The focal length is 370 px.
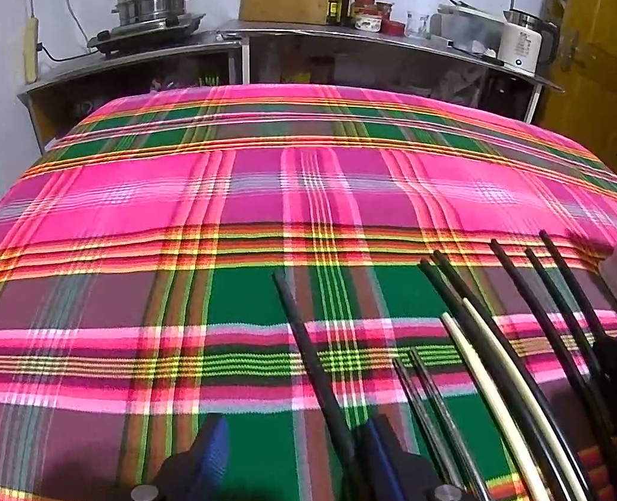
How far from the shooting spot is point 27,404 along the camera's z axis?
11.0cm

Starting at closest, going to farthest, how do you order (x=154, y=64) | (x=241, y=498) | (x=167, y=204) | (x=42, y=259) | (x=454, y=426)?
(x=241, y=498) → (x=454, y=426) → (x=42, y=259) → (x=167, y=204) → (x=154, y=64)

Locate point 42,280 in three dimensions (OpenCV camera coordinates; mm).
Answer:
(-146, 8, 163)

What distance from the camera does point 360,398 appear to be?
12.8 centimetres

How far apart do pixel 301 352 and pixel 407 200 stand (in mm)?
138

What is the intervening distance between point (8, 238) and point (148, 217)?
111 mm

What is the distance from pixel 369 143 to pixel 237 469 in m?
0.272

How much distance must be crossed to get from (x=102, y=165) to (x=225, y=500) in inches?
10.69

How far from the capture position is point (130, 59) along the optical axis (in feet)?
2.953

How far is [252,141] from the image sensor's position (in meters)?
0.295

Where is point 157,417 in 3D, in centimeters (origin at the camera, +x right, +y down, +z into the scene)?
(-5.5, 5.9, 11.5)

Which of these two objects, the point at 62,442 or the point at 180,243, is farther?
the point at 180,243

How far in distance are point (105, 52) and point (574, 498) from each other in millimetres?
1351

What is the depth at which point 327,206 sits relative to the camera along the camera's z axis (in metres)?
0.221

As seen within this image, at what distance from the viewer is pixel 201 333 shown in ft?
0.477

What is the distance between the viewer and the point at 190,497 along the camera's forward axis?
0.066 metres

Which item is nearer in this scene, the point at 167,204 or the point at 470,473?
the point at 470,473

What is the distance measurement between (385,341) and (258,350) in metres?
0.054

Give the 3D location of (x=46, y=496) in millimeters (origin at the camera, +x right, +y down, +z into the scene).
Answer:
(-96, 82, 84)

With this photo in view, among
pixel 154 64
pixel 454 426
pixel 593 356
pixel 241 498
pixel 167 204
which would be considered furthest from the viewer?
pixel 154 64

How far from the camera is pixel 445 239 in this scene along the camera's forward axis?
0.682 ft

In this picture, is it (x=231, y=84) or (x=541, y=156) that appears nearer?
(x=541, y=156)

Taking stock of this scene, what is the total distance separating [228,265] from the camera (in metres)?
0.178
